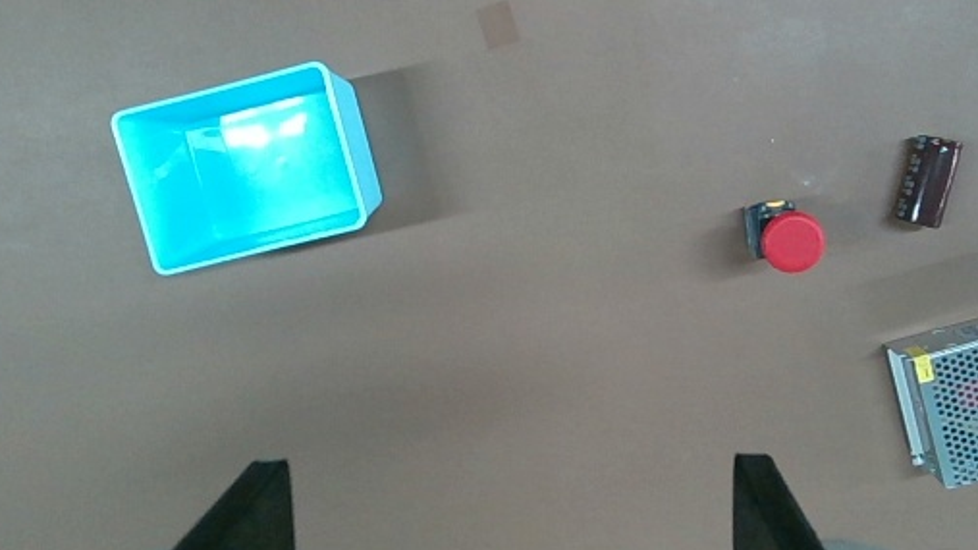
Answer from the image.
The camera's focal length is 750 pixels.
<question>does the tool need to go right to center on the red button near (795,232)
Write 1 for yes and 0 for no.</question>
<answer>1</answer>
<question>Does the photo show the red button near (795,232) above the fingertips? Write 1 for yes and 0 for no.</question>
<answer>1.</answer>
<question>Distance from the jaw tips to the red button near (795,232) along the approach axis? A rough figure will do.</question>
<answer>It's 30 centimetres.</answer>
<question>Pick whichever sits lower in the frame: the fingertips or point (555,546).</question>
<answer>Point (555,546) is lower in the frame.</answer>
